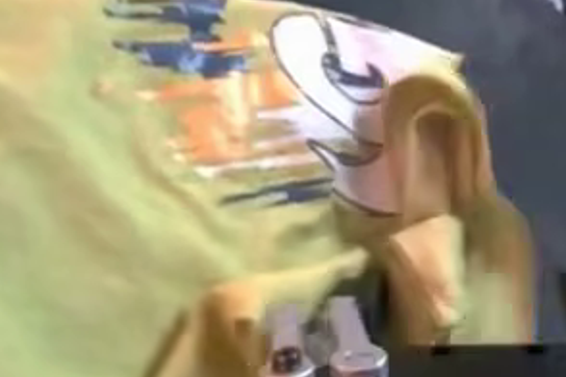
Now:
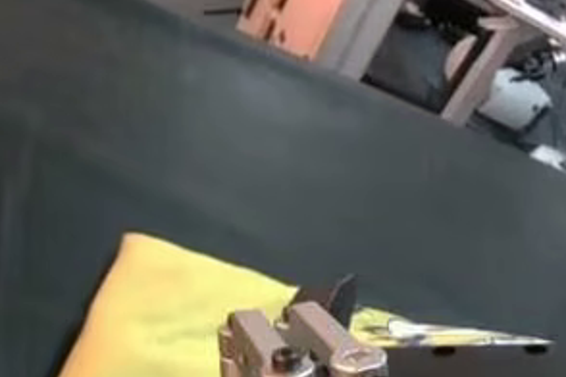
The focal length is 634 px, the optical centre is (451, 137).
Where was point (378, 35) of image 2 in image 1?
out of view
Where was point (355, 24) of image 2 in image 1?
out of view
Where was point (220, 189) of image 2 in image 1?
out of view
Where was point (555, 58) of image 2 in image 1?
out of view
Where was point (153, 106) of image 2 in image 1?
out of view
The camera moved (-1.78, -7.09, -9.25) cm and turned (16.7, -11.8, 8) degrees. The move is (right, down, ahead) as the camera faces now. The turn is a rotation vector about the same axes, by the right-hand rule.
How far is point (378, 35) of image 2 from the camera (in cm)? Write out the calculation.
Same point in image 1: out of view, so can't triangulate
Depth ≈ 129.0 cm
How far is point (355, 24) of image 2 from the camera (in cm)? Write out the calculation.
Same point in image 1: out of view, so can't triangulate
Depth ≈ 125.3 cm
